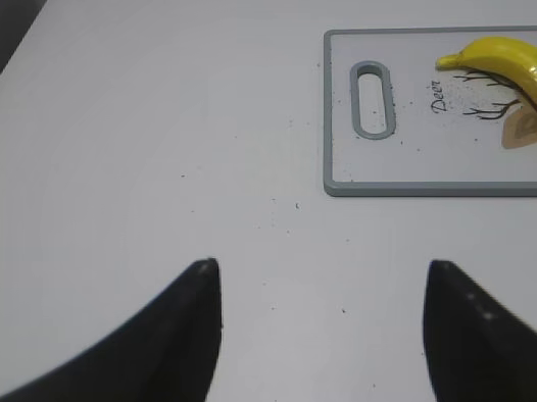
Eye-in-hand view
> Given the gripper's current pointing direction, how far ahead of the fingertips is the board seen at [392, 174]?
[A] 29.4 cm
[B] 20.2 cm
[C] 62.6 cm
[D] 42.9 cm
[A] 29.4 cm
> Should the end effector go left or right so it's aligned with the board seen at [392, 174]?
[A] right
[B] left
[A] right
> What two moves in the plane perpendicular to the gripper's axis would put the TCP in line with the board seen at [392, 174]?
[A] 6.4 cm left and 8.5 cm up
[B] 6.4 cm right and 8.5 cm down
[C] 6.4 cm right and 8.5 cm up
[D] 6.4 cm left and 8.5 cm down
[B] 6.4 cm right and 8.5 cm down
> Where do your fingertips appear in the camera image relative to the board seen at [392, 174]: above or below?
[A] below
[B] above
[A] below
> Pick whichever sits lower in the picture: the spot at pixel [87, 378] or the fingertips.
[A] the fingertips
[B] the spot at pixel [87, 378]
[B] the spot at pixel [87, 378]
